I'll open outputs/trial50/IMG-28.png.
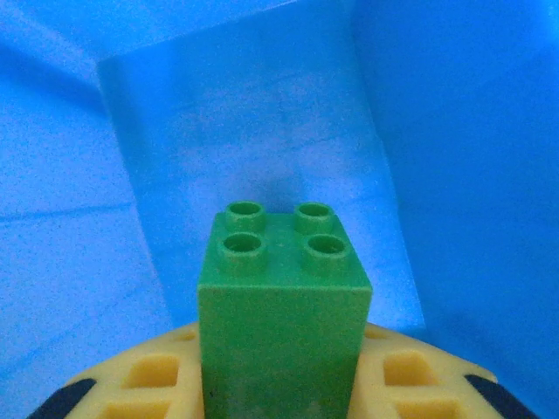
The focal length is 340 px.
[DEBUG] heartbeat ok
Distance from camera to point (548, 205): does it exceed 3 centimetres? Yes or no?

yes

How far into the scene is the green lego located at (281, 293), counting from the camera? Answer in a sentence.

The green lego located at (281, 293) sits 6.1 centimetres from the camera.

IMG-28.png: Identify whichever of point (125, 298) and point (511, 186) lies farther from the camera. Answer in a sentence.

Looking at point (125, 298) and point (511, 186), the one further back is point (125, 298).

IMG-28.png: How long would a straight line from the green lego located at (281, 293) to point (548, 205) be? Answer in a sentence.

As the crow flies, the green lego located at (281, 293) to point (548, 205) is 5.9 centimetres.

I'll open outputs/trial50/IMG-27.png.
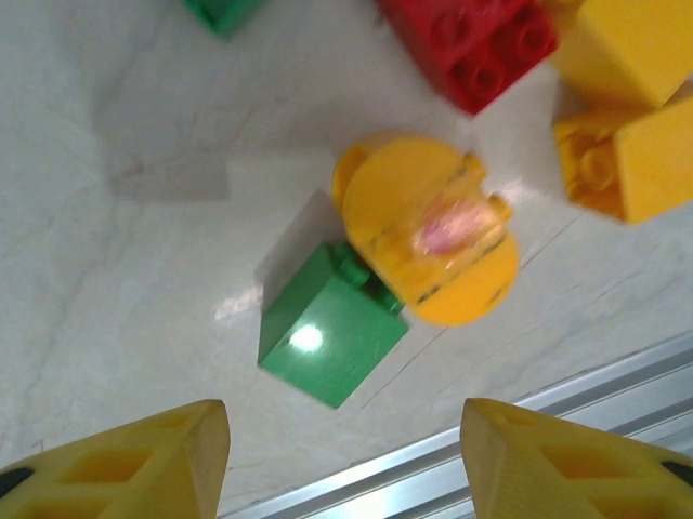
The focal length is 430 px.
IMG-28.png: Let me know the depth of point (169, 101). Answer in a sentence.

The estimated depth of point (169, 101) from the camera is 16.9 centimetres.

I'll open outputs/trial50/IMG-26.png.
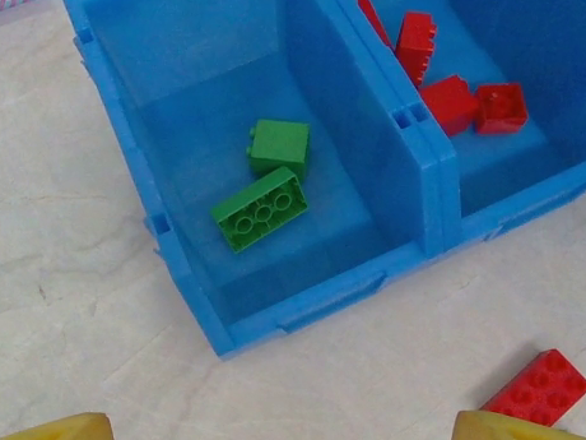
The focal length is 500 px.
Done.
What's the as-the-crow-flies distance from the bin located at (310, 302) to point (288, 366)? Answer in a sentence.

The distance separating the bin located at (310, 302) and point (288, 366) is roughly 6.6 centimetres.

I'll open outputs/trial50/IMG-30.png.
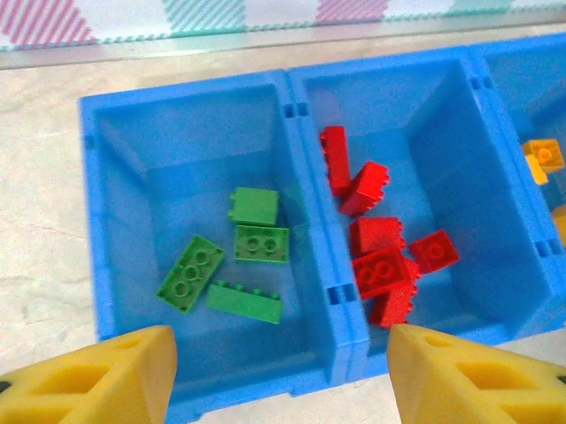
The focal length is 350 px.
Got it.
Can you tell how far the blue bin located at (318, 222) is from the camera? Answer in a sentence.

The blue bin located at (318, 222) appears at a camera distance of 23.5 centimetres.

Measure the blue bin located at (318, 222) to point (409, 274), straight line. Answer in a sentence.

The blue bin located at (318, 222) and point (409, 274) sit about 11.6 centimetres from each other.

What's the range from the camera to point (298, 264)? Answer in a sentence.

Point (298, 264) appears at a camera distance of 29.8 centimetres.

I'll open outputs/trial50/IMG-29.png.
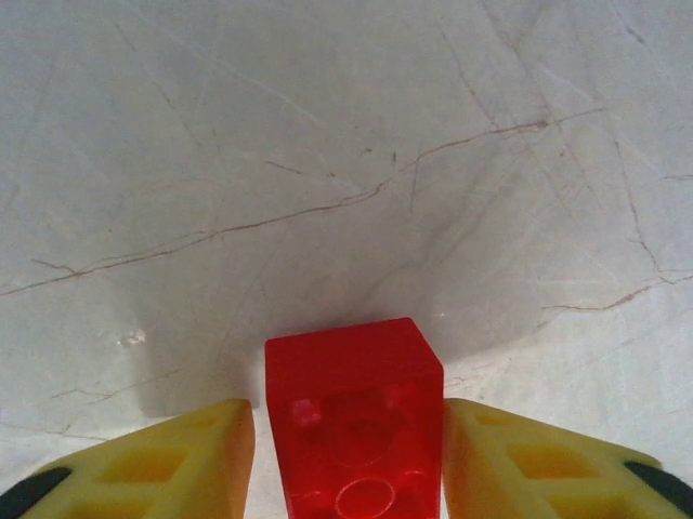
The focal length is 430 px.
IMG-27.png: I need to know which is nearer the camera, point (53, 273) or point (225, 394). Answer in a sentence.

Between point (53, 273) and point (225, 394), the lens is nearest to point (53, 273).

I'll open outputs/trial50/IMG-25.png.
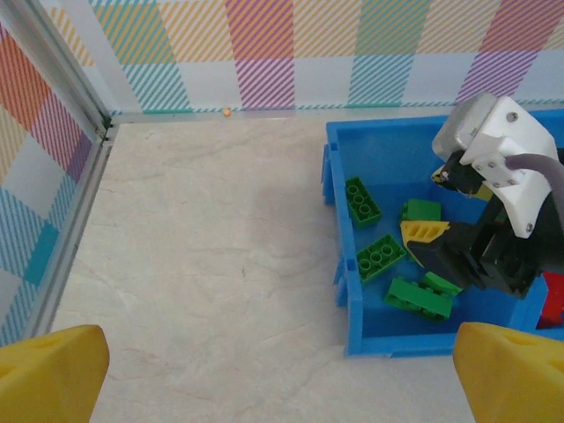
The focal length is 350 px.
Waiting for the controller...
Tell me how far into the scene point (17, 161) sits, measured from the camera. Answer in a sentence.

Along the camera's viewing axis, point (17, 161) is 44.3 centimetres out.

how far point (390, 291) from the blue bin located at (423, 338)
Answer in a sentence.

The Euclidean distance from point (390, 291) to the blue bin located at (423, 338) measures 6.2 centimetres.

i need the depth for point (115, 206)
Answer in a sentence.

From the lens, point (115, 206) is about 48.2 centimetres away.

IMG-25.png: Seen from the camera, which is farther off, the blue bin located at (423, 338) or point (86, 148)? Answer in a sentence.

Out of the blue bin located at (423, 338) and point (86, 148), the one further from the camera is point (86, 148).

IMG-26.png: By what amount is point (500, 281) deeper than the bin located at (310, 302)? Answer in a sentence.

The offset in depth of point (500, 281) relative to the bin located at (310, 302) is 6.0 centimetres.

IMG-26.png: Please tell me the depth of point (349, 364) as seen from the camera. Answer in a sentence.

The camera is separated from point (349, 364) by 33.9 centimetres.

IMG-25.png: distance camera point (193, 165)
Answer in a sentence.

The depth of point (193, 165) is 51.2 centimetres.

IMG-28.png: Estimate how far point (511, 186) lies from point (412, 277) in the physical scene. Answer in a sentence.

Going straight from point (412, 277) to point (511, 186) covers 9.8 centimetres.

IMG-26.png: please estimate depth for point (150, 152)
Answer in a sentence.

The distance from the camera to point (150, 152) is 33.1 centimetres.

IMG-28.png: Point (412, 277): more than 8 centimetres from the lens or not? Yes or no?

yes

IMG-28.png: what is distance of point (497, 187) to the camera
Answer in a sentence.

The distance between the lens and point (497, 187) is 8.6 centimetres.

